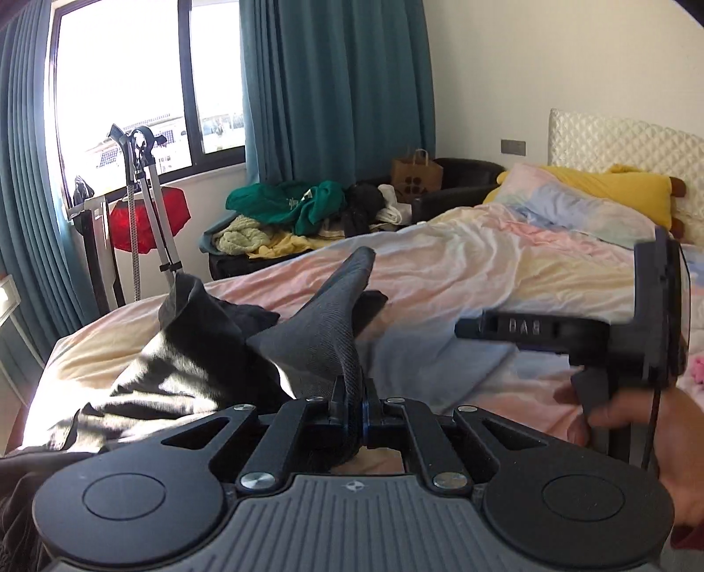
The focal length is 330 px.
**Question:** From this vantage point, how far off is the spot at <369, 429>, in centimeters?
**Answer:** 9.6 centimeters

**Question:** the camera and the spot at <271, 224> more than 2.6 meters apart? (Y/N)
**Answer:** N

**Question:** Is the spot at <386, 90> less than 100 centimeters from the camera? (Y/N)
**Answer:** N

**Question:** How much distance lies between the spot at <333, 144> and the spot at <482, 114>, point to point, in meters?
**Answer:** 0.941 meters

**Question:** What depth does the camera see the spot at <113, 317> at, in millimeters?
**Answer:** 543 millimeters

